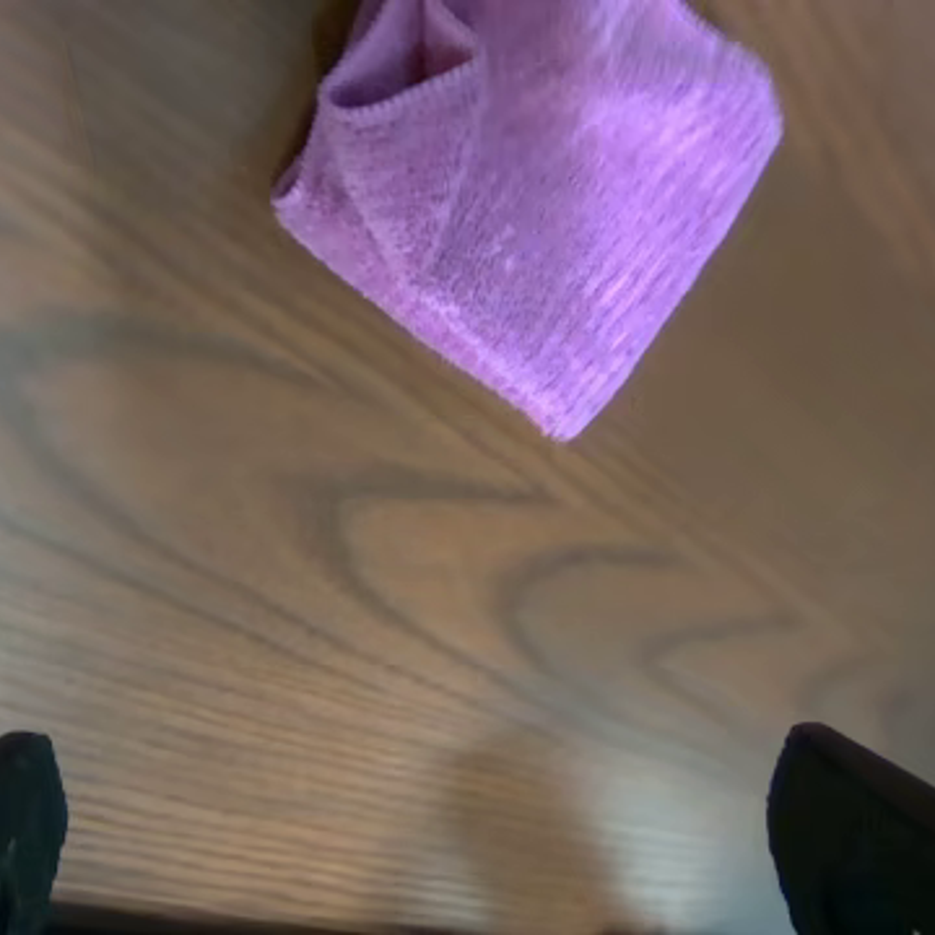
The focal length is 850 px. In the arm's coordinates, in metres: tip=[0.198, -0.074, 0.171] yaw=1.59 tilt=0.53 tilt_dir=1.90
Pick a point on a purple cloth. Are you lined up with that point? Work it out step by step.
Purple cloth: pixel (518, 180)
Spot straight below the gripper: (91, 418)
Offset right in the picture ≈ 0.129 m
Offset up in the picture ≈ 0.070 m
Picture right, in the arm's axes = (cos(yaw), sin(yaw)) = (cos(1.59), sin(1.59)) = (-0.019, 1.000)
Picture up, in the arm's axes = (-sin(yaw), cos(yaw)) = (-1.000, -0.019)
Move = offset right × picture right + offset up × picture up = 0.129 × (-0.019, 1.000) + 0.070 × (-1.000, -0.019) = (-0.072, 0.128) m
Goal = tip + move = (0.198, -0.074) + (-0.072, 0.128) = (0.126, 0.054) m
Length of the move = √((-0.072)² + 0.128²) = 0.147 m
Lined up (within 0.02 m)? 0.147 ≥ 0.02, so no
